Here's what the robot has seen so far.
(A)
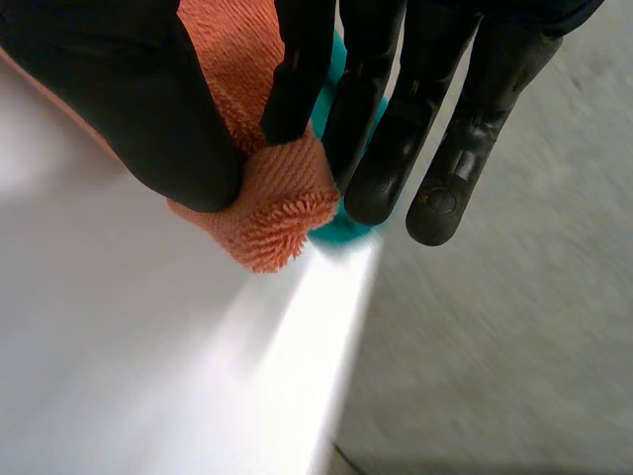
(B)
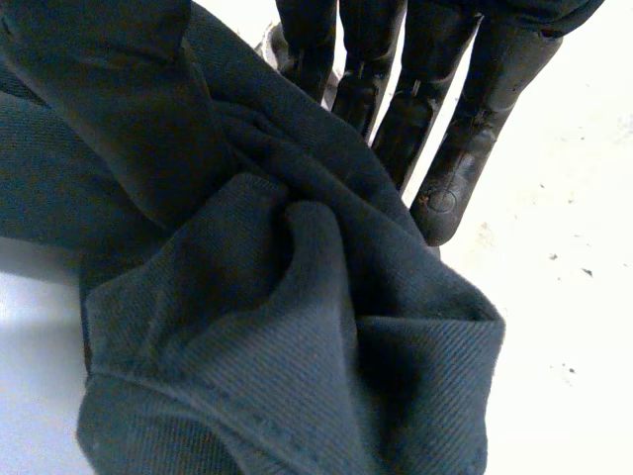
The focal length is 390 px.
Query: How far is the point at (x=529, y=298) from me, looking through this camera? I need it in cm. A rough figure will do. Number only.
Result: 49
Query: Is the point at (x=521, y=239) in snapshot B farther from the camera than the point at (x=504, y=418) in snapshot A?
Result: Nope.
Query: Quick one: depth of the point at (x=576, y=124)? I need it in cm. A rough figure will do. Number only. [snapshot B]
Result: 50
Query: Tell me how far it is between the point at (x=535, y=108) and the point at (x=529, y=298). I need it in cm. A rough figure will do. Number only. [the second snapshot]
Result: 26
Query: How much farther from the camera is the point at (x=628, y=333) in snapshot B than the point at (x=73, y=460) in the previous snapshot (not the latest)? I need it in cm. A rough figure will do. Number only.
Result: 31
